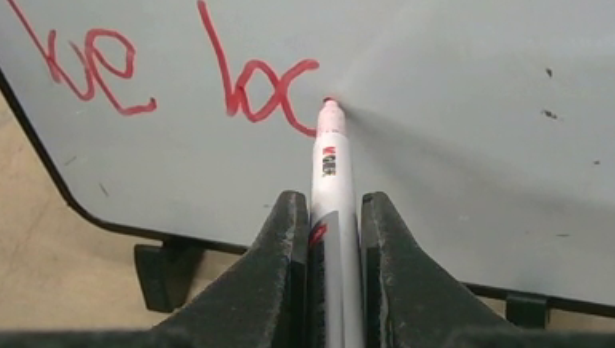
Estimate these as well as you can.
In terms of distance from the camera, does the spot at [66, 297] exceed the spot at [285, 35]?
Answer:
Yes.
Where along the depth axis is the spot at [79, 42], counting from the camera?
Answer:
Its depth is about 23.8cm.
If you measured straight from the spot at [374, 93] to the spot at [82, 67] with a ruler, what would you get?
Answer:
10.9cm
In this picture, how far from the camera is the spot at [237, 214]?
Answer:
The depth is 26.8cm.
